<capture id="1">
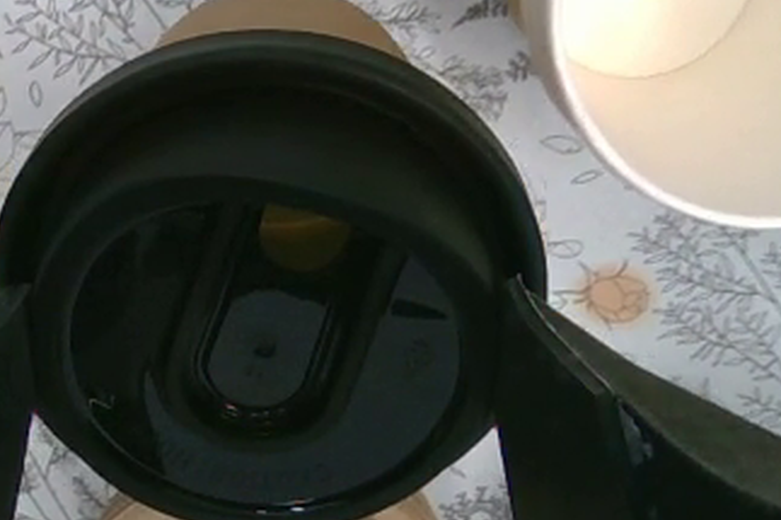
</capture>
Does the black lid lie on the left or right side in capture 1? left
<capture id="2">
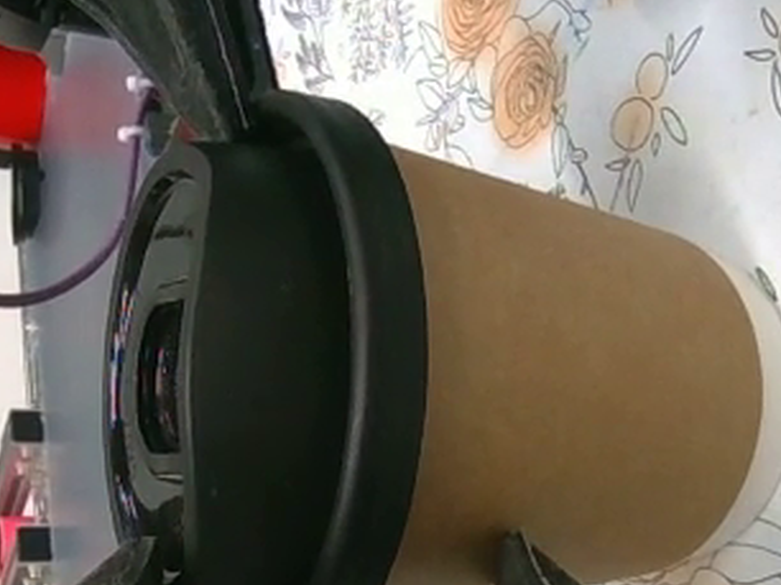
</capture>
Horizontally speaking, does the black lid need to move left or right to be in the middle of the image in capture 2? right
